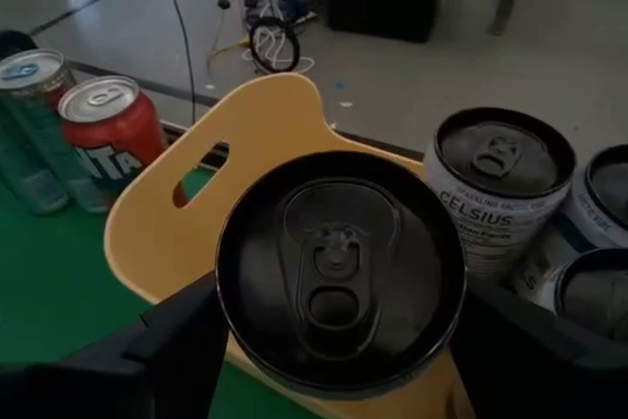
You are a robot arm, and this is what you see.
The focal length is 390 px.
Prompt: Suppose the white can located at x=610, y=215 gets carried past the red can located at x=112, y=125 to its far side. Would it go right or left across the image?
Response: Left.

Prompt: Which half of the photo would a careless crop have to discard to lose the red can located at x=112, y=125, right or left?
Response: Left.

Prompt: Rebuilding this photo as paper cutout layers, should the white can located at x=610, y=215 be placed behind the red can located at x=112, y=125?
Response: No.

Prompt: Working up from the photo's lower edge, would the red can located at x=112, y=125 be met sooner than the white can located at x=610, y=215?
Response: No.

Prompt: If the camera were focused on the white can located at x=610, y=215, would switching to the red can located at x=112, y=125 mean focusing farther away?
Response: Yes.

